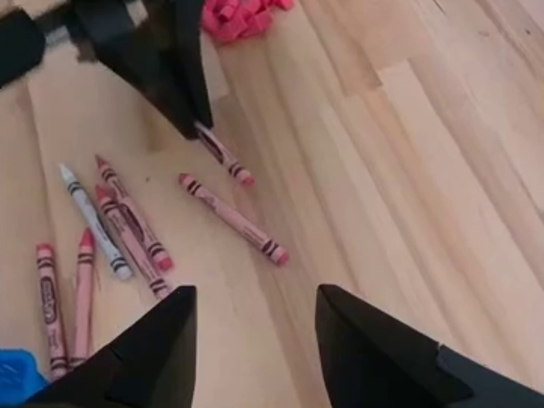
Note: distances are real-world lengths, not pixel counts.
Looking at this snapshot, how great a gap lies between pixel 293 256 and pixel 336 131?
89mm

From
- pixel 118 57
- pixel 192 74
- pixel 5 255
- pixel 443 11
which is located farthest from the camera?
pixel 443 11

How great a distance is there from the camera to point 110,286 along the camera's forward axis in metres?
0.281

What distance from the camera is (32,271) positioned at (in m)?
0.284

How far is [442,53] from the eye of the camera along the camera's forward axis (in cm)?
34.6

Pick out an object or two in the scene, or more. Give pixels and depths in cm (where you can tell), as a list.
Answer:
- crayon (228, 158): 31.4 cm
- table (204, 328)

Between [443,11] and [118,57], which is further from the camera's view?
[443,11]

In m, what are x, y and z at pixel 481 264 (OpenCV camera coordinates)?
(0.116, 0.034, 0.289)

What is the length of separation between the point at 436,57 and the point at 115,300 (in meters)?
0.262

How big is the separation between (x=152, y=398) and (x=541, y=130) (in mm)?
326

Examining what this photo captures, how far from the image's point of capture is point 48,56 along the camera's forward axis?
34.8cm

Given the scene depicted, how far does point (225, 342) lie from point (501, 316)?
0.491 ft

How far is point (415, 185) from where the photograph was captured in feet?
1.009

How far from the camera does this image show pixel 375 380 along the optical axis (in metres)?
0.078

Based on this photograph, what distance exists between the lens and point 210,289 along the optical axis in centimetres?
28.1

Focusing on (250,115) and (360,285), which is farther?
(250,115)

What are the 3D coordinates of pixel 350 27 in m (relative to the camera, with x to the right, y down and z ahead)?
(0.054, -0.124, 0.356)

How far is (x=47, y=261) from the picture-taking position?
27.9 cm
